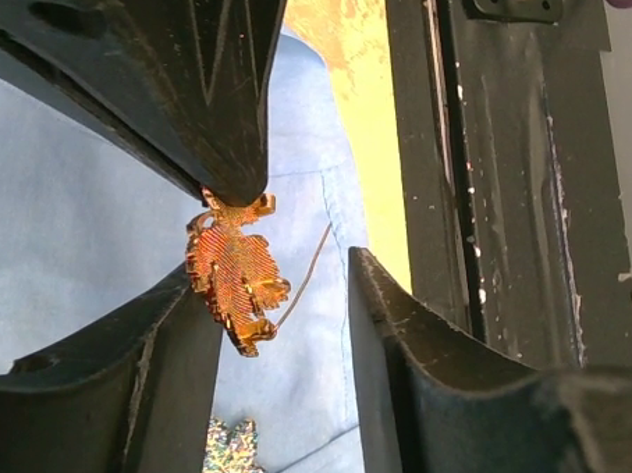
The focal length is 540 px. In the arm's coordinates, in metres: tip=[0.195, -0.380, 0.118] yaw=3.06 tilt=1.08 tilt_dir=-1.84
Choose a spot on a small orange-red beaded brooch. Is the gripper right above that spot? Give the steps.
Small orange-red beaded brooch: pixel (231, 266)
Going straight down, the gripper lands at: (219, 264)
Offset right in the picture: about -0.019 m, ignoring height (the point only appears right of the landing spot because of the viewpoint)
Offset up in the picture: about -0.004 m
Picture right, in the arm's axes = (cos(yaw), sin(yaw)) = (cos(3.06), sin(3.06)) = (-0.997, 0.082)
Picture up, in the arm's axes = (-sin(yaw), cos(yaw)) = (-0.082, -0.997)
Move = offset right * picture right + offset up * picture up = -0.019 * (-0.997, 0.082) + (-0.004) * (-0.082, -0.997) = (0.019, 0.002) m
Target = tip + move = (0.195, -0.380) + (0.019, 0.002) = (0.214, -0.378) m
Length of the move = sqrt(0.019^2 + 0.002^2) = 0.019 m
Lined up (within 0.02 m)? 0.019 < 0.02, so yes
